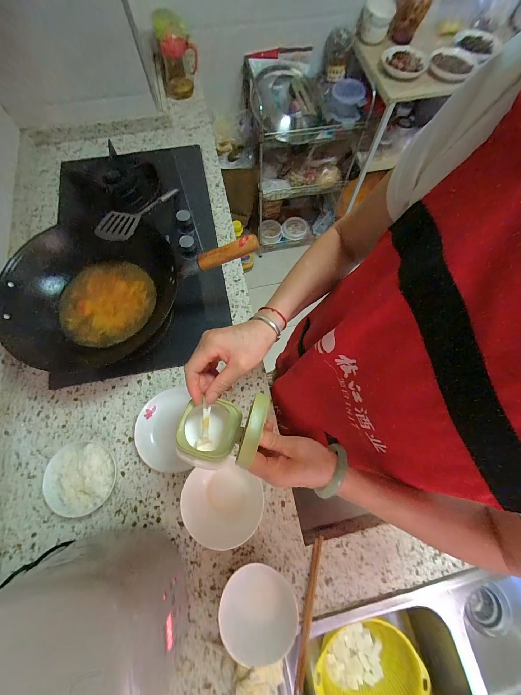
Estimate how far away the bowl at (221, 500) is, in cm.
50.2
